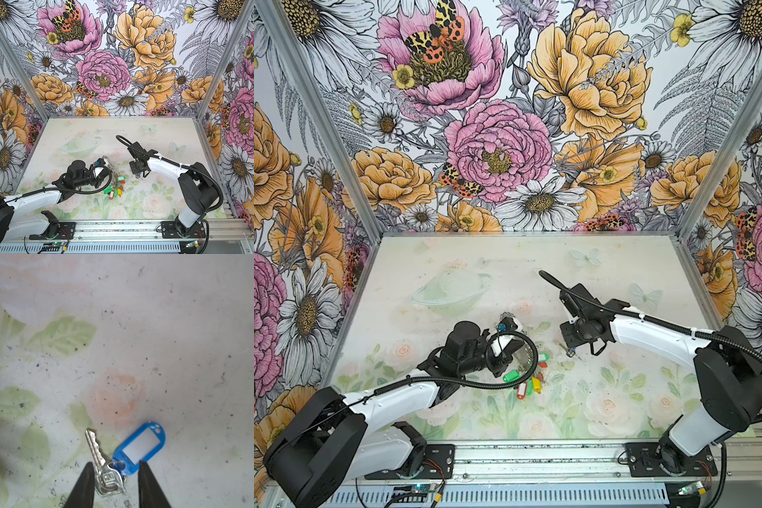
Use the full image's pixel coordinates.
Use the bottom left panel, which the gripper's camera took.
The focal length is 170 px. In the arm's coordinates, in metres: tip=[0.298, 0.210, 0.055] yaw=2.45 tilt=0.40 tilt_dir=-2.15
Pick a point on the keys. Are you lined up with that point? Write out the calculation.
Keys: pixel (108, 476)
Spot straight below the gripper: (116, 434)
Offset right in the image ≈ -0.007 m
Offset up in the image ≈ -0.033 m
Image right, in the arm's axes = (cos(yaw), sin(yaw)) = (cos(2.45), sin(2.45)) = (-0.770, 0.638)
Image up, in the arm's axes = (-sin(yaw), cos(yaw)) = (-0.638, -0.770)
Move = offset right · image right + offset up · image up = -0.007 · (-0.770, 0.638) + (-0.033) · (-0.638, -0.770) = (0.026, 0.021) m
Goal = tip + move = (0.298, 0.210) + (0.026, 0.021) = (0.324, 0.231) m
Length of the move = √(0.026² + 0.021²) = 0.033 m
Lined up (within 0.02 m)? 0.033 ≥ 0.02, so no
